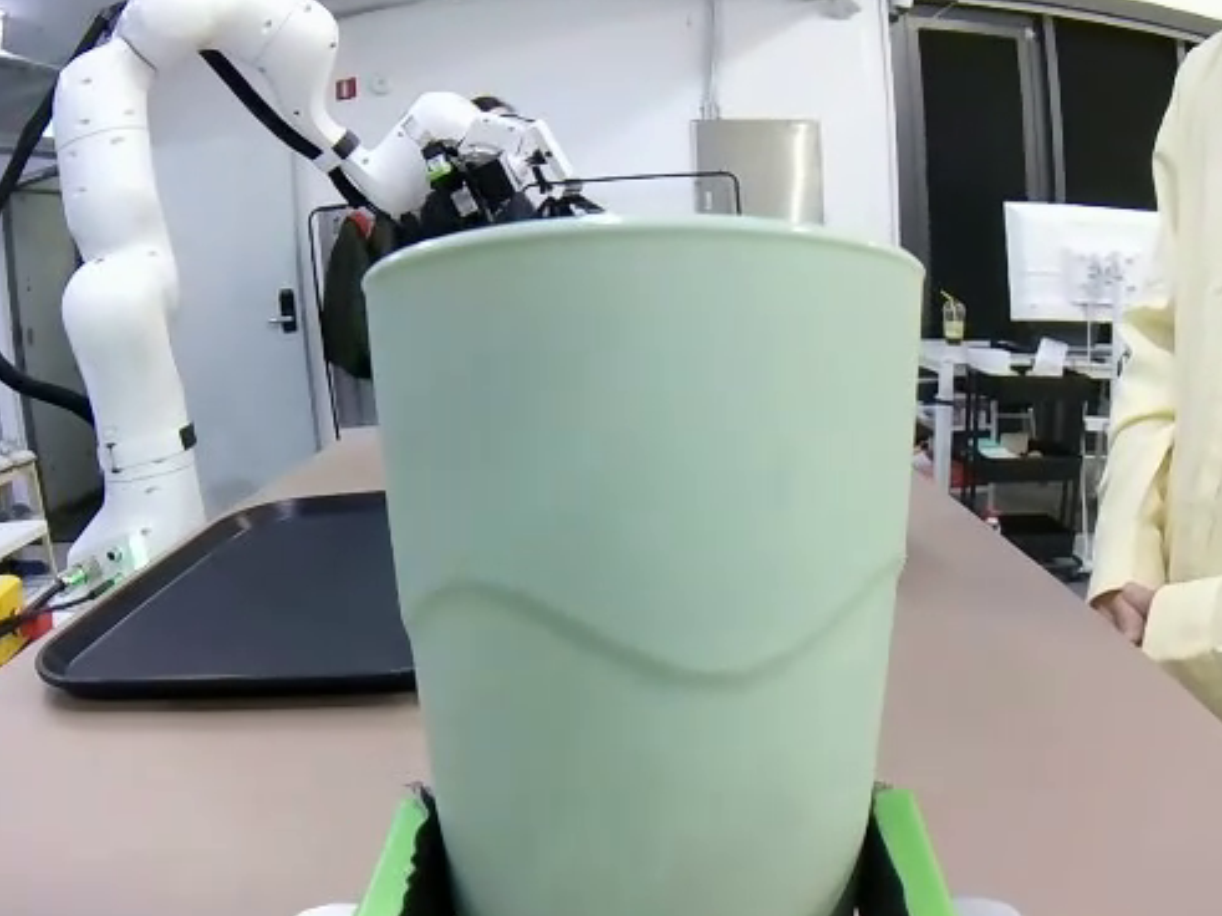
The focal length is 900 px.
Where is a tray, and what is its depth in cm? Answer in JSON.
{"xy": [277, 601], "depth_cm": 49.3}
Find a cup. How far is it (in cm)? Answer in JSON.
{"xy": [648, 419], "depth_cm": 8.9}
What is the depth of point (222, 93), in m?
3.644
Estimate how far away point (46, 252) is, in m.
3.971
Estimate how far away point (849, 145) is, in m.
3.736
